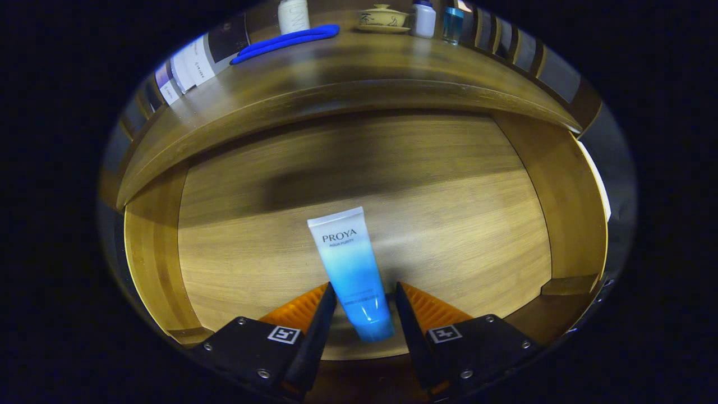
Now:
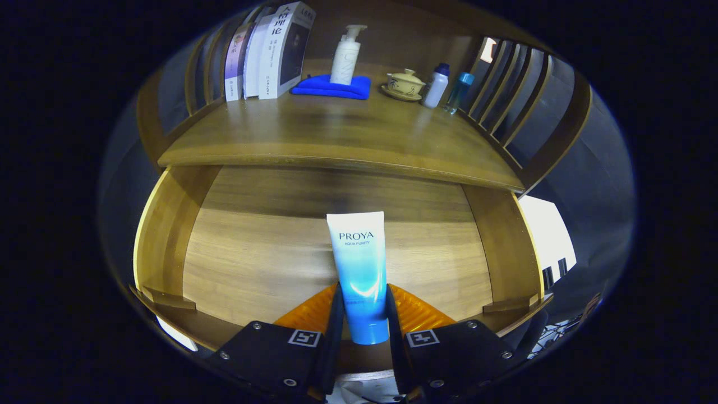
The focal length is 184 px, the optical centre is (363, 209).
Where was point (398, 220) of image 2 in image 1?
[426, 182]
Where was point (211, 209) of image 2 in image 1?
[188, 227]
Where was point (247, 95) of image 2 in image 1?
[185, 89]
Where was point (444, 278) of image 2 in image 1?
[501, 259]
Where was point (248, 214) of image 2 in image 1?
[222, 221]
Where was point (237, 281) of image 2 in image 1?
[238, 308]
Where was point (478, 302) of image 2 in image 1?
[537, 283]
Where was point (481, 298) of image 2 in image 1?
[539, 277]
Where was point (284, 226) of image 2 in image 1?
[264, 227]
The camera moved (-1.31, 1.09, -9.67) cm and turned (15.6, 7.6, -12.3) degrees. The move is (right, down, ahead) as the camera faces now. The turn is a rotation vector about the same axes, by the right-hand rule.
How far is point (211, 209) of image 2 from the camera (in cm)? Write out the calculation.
Match in image 1: (188, 227)
Lens distortion: too large to triangulate
Depth ≈ 21.7 cm
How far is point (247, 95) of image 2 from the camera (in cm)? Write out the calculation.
Match in image 1: (185, 89)
Lens distortion: too large to triangulate
Depth ≈ 21.6 cm
